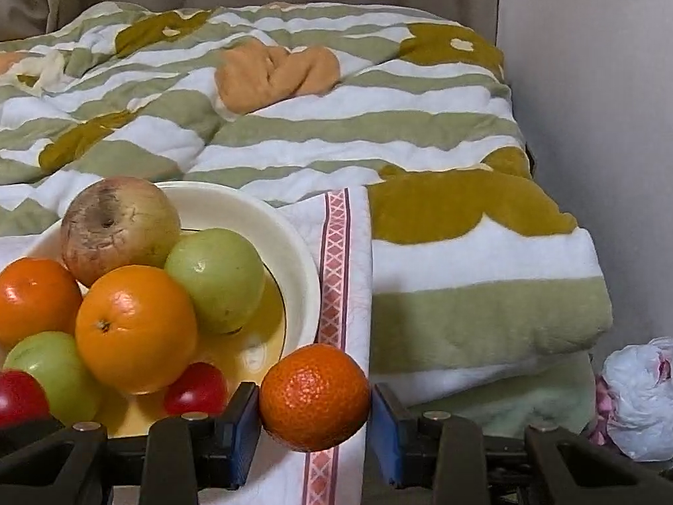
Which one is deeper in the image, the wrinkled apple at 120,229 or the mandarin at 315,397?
The farther one is the wrinkled apple.
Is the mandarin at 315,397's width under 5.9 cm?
yes
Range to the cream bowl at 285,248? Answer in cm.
I'd say 27.9 cm.
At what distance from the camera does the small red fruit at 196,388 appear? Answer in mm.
Looks like 222 mm.
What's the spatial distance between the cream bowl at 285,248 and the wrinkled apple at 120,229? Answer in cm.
About 9.3 cm apart.
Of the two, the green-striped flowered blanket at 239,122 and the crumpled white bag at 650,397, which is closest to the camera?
the crumpled white bag
